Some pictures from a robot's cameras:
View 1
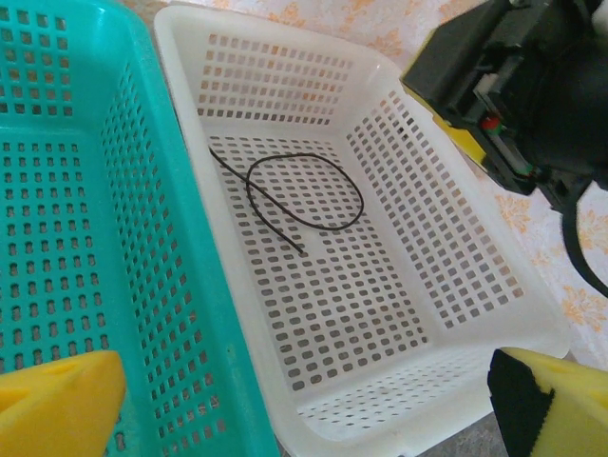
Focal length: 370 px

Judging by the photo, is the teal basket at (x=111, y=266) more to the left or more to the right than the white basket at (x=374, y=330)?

left

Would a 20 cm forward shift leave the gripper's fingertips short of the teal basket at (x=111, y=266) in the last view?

no

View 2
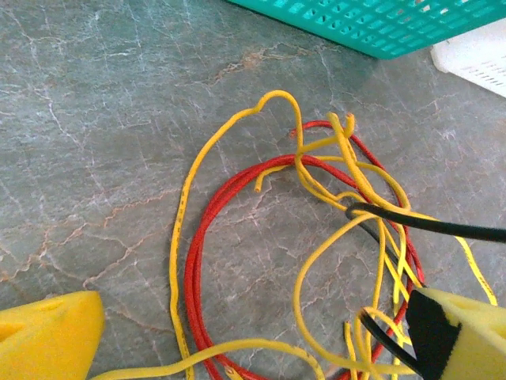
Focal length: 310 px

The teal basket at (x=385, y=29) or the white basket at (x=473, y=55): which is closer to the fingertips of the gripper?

the teal basket

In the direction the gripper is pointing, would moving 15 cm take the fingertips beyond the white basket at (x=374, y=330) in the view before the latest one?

no

